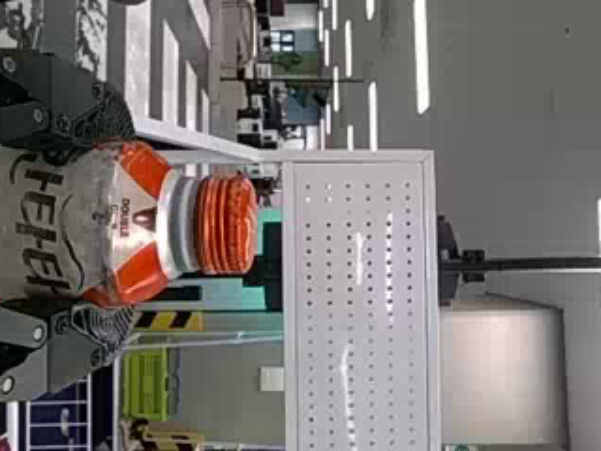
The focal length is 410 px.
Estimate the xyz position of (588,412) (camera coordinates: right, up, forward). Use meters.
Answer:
(1.395, -0.908, 2.033)

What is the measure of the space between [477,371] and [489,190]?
4.287ft

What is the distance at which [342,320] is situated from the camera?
50.6 cm

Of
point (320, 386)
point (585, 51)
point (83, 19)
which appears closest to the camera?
point (320, 386)

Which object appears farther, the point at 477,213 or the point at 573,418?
the point at 477,213

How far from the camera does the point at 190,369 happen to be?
6.953 ft

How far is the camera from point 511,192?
265.5 cm

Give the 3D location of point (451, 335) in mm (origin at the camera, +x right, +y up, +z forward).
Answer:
(800, -585, 2201)

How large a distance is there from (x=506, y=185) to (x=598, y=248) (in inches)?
33.06

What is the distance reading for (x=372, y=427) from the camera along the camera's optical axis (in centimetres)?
51.0

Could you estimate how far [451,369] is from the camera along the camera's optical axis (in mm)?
2186

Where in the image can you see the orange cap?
(228, 224)

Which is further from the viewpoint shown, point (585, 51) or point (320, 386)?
point (585, 51)

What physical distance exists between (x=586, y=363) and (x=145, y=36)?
389.4cm

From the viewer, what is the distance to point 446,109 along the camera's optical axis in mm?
3639

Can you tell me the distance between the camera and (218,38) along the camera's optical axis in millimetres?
6721

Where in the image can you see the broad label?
(23, 226)

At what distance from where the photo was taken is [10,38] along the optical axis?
169.5 centimetres

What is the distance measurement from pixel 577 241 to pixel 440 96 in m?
2.096
